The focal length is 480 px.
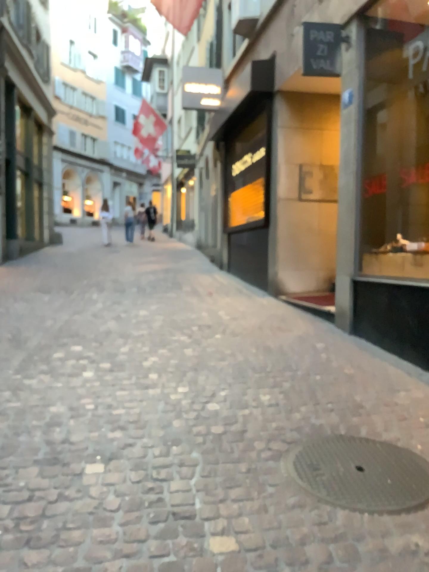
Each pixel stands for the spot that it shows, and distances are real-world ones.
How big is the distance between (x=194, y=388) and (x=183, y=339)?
4.16ft

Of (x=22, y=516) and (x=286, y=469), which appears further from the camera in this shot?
(x=286, y=469)

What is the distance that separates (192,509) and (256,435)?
0.74 meters

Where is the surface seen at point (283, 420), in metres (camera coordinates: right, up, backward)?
(0.41, -0.82, -2.83)

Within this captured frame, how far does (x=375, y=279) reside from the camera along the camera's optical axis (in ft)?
14.0

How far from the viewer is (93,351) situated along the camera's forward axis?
13.7 feet

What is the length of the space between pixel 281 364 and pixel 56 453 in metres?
1.96

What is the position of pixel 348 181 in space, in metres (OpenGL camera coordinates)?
(1.33, 0.98, -4.79)

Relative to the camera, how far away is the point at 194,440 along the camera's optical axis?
2568mm

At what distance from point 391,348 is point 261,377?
4.23 ft

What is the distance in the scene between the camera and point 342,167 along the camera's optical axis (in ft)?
16.0

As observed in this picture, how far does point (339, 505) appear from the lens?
2004 millimetres

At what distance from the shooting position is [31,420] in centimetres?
280

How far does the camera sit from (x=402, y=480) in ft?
7.23

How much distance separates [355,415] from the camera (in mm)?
2902

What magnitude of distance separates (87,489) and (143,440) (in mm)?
493

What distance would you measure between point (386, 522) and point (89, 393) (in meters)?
1.99

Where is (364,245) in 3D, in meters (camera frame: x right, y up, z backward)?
(1.49, 0.34, -4.80)

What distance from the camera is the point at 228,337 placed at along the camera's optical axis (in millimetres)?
4625

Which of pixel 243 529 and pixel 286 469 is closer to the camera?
pixel 243 529
